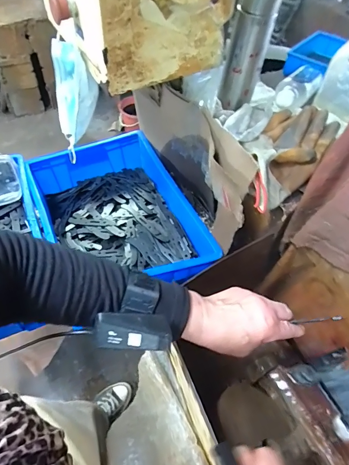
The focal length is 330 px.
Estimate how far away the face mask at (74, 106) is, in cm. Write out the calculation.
Edge pixels: (58, 34), (73, 163)
Actual span ≈ 22.9 cm
Span in the image = sqrt((73 - 58)^2 + (163 - 34)^2) = 130 px
Depth = focal length * actual span / span in the image = 330 * 22.9 / 130 = 58.1 cm
